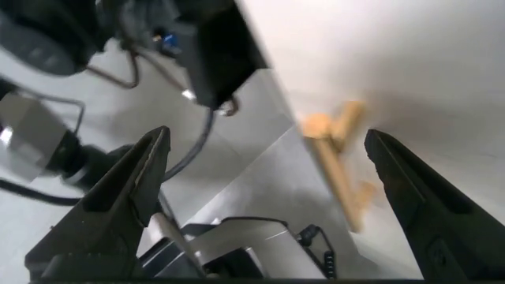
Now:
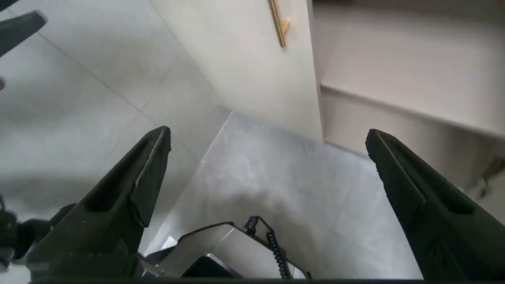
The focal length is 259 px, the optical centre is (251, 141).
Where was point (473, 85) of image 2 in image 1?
out of view
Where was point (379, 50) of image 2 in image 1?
out of view
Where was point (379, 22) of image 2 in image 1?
out of view
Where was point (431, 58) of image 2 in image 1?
out of view
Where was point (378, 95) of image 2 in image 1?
out of view
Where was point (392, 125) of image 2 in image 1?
out of view
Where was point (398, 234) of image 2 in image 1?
out of view
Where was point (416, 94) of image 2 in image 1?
out of view
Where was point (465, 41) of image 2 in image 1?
out of view
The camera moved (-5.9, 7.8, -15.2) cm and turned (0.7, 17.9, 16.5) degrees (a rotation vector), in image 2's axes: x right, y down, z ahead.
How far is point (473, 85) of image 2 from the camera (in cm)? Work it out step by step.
Match in image 1: out of view, so can't triangulate
Depth ≈ 48.9 cm
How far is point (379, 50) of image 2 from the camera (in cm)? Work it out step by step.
Match in image 1: out of view, so can't triangulate
Depth ≈ 58.4 cm
